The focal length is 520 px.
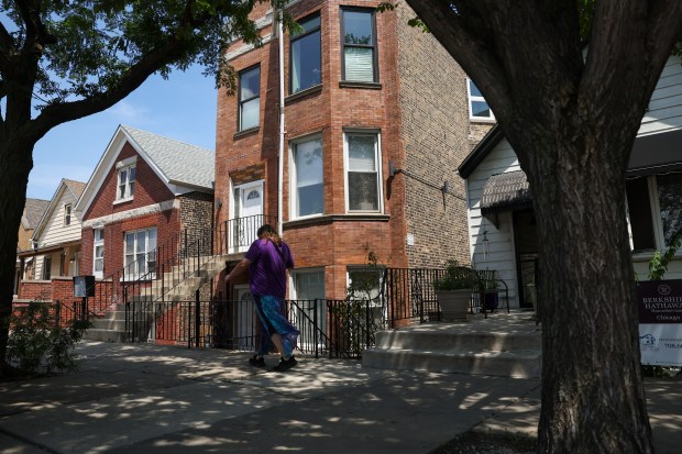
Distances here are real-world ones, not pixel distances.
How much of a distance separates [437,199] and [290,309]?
5536mm

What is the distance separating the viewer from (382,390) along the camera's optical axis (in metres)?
5.55

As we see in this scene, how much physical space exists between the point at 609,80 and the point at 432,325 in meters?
6.16

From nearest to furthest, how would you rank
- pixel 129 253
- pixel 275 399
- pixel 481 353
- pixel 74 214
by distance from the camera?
pixel 275 399
pixel 481 353
pixel 129 253
pixel 74 214

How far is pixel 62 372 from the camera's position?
277 inches

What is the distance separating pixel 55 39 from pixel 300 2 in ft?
26.0

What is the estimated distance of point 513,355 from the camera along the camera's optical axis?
6125mm

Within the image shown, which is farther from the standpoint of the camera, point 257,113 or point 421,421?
point 257,113

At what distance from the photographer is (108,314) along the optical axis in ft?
48.3

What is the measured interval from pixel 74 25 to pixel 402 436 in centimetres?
809

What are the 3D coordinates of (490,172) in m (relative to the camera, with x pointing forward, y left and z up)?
(11.52, -3.31, 1.22)

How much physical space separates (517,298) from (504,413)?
7642mm

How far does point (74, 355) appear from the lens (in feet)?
22.1

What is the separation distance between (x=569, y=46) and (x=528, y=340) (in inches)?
166

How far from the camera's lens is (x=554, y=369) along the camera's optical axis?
9.63ft

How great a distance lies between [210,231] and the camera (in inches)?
685

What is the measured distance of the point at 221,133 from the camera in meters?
15.5

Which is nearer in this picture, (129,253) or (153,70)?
(153,70)

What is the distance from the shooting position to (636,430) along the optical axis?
8.95 feet

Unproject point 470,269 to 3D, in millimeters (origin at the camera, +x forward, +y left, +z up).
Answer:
(10445, -2605, -865)

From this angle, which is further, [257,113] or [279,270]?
[257,113]

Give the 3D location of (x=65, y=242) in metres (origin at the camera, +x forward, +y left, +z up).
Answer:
(25.00, 13.29, -0.74)

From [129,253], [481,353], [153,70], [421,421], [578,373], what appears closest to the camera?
[578,373]
